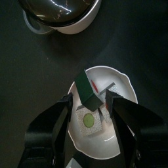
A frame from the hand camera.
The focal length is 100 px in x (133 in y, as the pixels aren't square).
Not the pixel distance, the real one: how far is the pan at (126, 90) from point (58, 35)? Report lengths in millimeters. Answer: Approximately 139 millimeters
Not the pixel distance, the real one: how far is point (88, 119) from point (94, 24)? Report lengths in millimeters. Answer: Approximately 119 millimeters
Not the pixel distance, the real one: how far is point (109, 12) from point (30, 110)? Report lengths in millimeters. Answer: Approximately 197 millimeters
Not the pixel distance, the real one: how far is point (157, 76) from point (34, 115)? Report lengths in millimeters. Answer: Approximately 224 millimeters
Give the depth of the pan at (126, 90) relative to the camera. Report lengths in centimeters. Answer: Approximately 16 centimeters
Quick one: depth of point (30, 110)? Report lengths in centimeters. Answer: Approximately 20 centimeters
